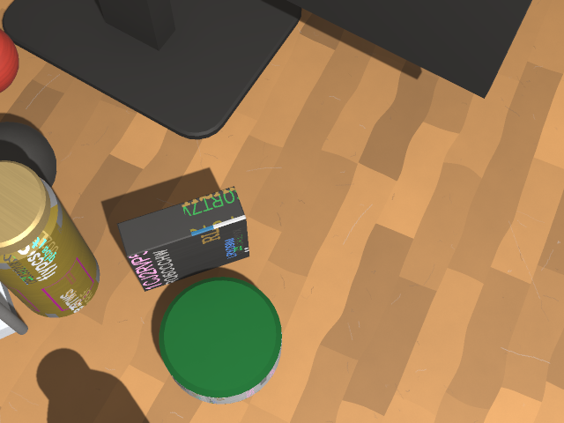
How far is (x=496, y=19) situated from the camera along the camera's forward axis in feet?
1.455

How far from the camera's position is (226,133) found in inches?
24.94

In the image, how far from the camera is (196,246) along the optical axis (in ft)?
1.754

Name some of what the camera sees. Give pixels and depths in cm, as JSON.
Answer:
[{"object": "box", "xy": [186, 239], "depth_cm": 51.7}]

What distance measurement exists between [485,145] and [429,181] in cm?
5.8

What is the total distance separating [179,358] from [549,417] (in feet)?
0.863

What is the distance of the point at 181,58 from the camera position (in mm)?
649

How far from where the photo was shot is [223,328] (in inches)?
21.05

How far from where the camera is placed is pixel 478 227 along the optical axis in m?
0.603

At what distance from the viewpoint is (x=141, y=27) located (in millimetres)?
634

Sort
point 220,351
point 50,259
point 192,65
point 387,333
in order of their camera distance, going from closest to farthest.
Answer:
point 50,259, point 220,351, point 387,333, point 192,65

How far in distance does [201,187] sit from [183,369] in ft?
0.510

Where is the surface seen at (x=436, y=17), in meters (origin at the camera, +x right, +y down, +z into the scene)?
(0.094, -0.117, 0.469)

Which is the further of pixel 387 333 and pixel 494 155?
pixel 494 155

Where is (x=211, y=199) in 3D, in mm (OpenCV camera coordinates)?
(-47, -8, 525)

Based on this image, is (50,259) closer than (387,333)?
Yes

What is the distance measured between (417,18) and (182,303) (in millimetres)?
246

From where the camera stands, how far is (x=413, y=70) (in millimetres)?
658
